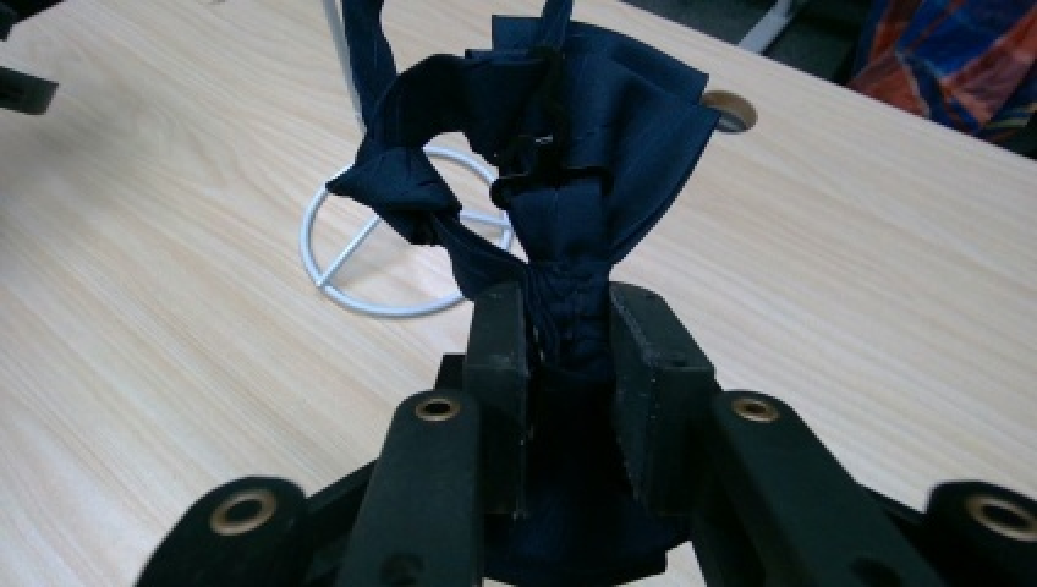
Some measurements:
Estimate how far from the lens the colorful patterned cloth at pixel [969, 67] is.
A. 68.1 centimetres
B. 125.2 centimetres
A.
